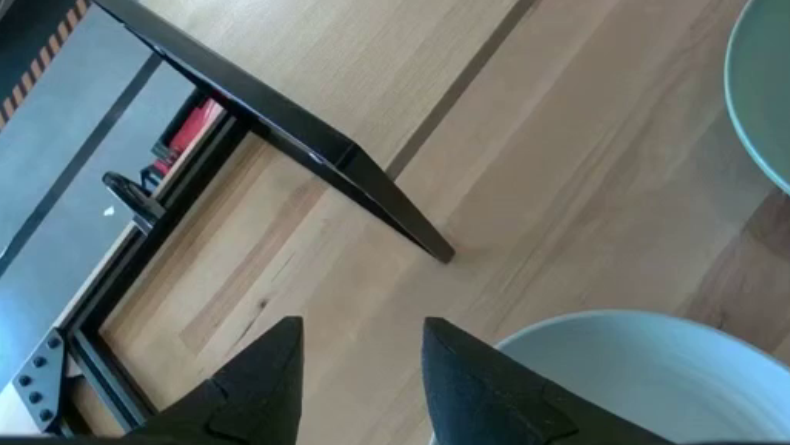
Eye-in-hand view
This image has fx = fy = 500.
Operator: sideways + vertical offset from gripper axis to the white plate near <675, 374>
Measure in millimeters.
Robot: Right: 173 mm; down: 92 mm
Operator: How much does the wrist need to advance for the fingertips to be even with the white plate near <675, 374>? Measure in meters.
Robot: 0.125 m
